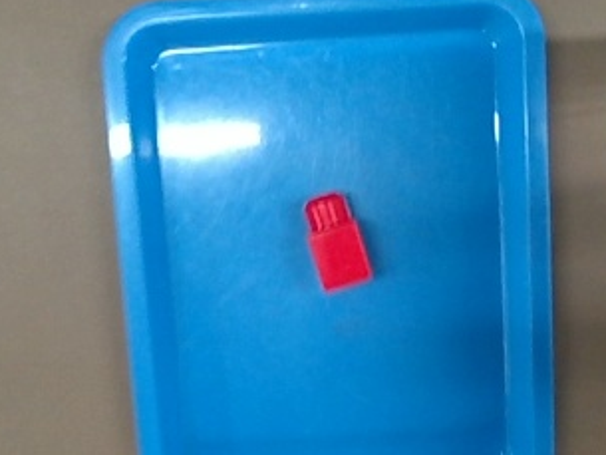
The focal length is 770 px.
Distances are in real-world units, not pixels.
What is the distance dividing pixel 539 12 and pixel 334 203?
0.575 ft

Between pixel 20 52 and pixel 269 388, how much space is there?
10.55 inches

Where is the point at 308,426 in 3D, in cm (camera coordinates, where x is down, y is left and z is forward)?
(13.4, -0.4, 51.1)

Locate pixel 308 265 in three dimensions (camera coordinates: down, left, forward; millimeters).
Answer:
(25, -4, 503)

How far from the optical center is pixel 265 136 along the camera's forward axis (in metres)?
0.50

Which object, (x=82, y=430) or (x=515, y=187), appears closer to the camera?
(x=515, y=187)

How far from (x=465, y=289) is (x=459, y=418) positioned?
0.09 meters

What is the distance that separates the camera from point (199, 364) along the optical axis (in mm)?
511

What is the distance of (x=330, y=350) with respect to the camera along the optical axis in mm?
506

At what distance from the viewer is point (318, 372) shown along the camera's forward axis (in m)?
0.51

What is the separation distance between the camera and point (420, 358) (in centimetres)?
50.3

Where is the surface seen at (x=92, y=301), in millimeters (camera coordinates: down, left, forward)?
(49, 139, 514)

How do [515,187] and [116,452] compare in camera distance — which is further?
[116,452]

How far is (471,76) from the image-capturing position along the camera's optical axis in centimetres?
48.7

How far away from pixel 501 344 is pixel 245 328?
169 mm

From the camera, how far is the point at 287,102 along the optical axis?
496mm

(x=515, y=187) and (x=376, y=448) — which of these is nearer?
(x=515, y=187)

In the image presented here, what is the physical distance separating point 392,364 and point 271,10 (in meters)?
0.23

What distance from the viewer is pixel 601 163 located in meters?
0.49

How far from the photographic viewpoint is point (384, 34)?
1.601ft

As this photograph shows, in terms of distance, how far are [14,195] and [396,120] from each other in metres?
0.25
